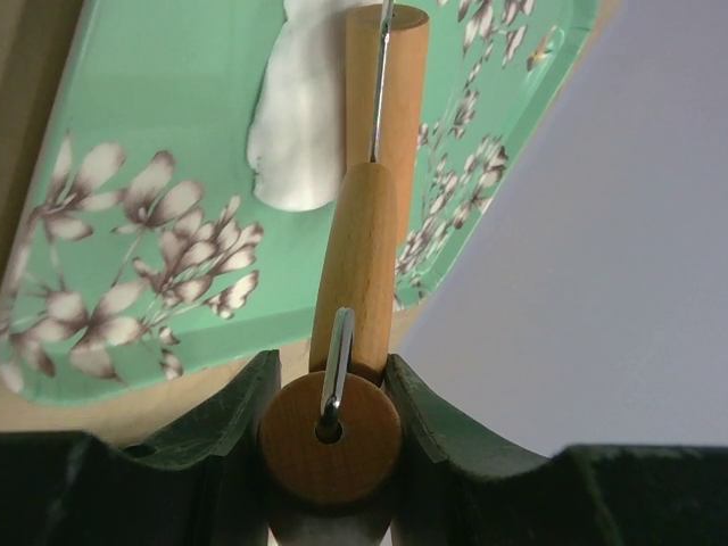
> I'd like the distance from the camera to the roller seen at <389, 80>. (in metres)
approximately 0.192 meters
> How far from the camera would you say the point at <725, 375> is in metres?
approximately 0.518 meters
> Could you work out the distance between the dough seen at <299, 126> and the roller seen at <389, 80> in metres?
approximately 0.042 meters
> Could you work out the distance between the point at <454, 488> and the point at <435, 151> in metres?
approximately 0.316 meters
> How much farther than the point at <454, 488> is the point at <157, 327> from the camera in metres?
approximately 0.144 meters
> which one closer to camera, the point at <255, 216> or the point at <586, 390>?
the point at <255, 216>
